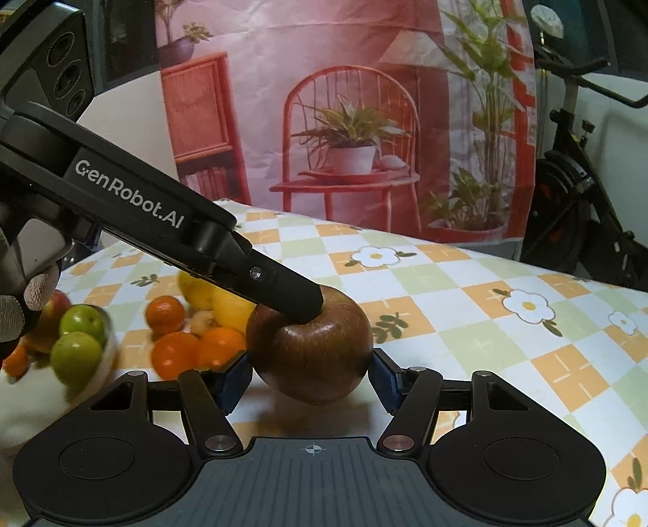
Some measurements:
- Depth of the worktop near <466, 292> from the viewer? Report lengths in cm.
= 25.8
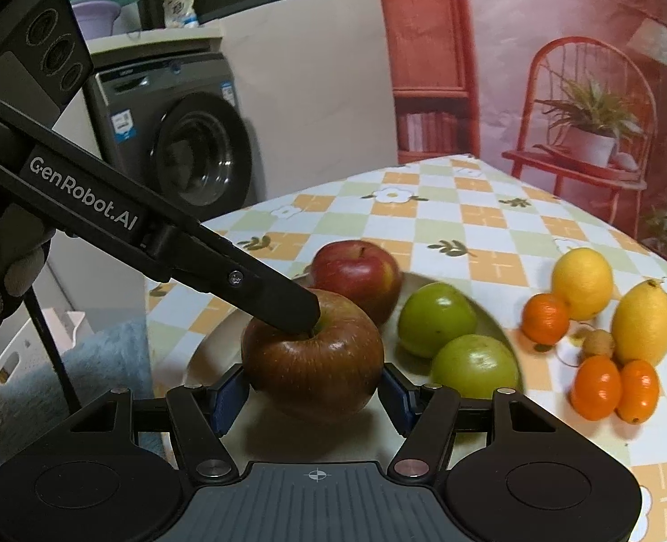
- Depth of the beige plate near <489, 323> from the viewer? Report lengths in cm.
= 19.3
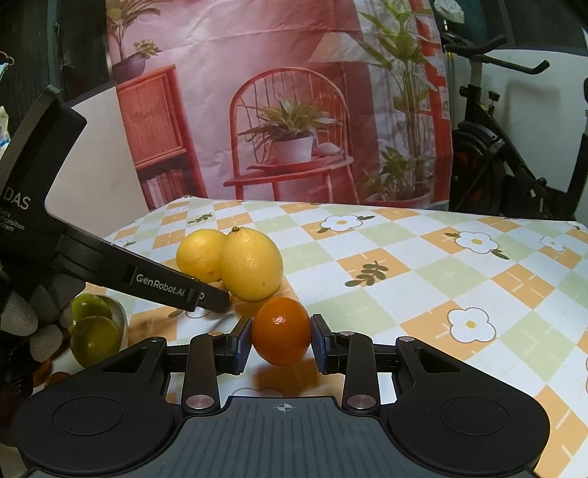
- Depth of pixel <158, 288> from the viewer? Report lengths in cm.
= 13.3
